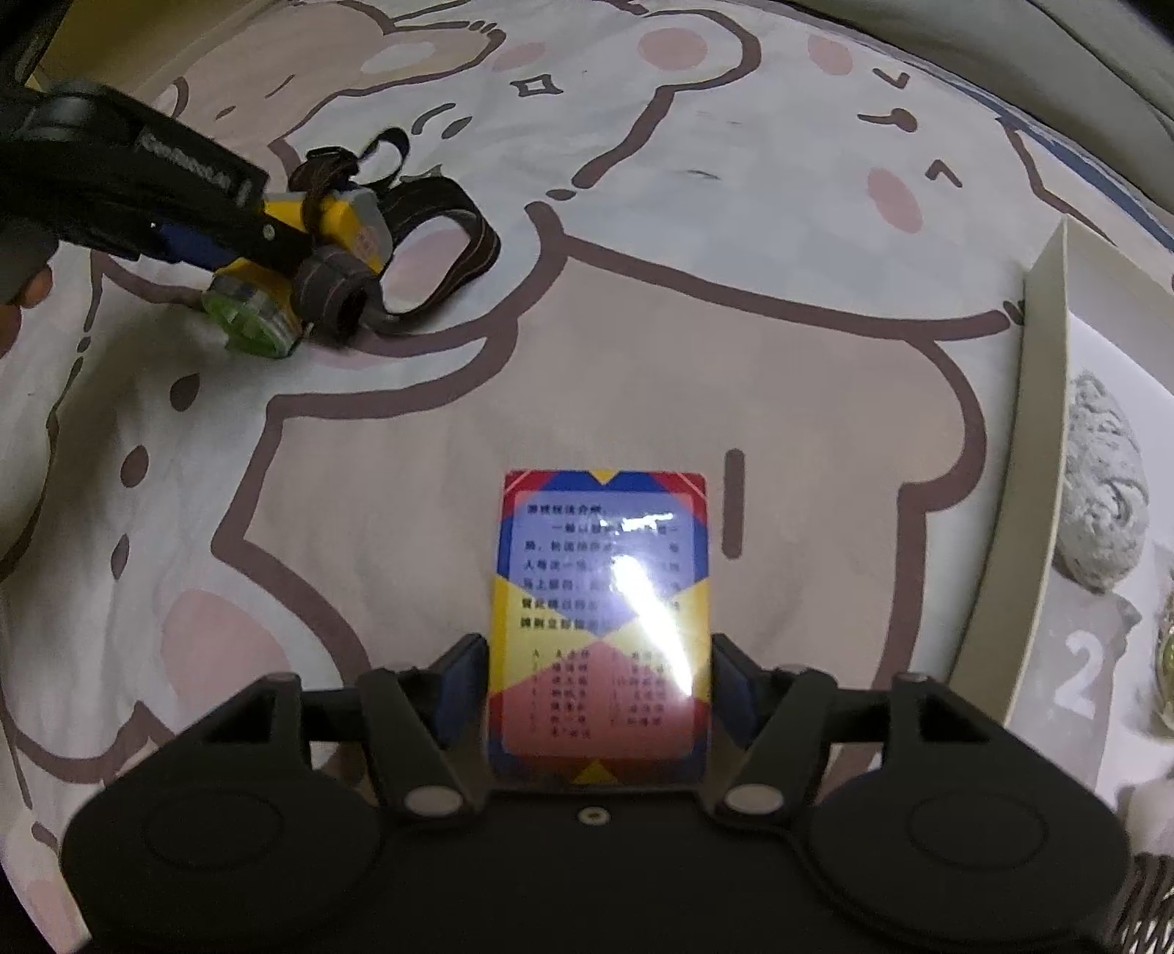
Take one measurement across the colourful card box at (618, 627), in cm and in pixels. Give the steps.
Real span ≈ 5.1 cm
Edges: (491, 624), (709, 630)
Span in pixels = √((709 - 491)² + (630 - 624)²) = 218 px
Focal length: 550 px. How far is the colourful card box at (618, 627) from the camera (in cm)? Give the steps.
Distance = focal length · real span / span in pixels = 550 · 5.1 / 218 = 12.9 cm
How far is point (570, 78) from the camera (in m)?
0.26
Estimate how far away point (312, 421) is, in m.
0.18
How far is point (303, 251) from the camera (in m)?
0.17
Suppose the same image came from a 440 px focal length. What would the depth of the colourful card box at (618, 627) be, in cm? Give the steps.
Distance = focal length · real span / span in pixels = 440 · 5.1 / 218 = 10.3 cm
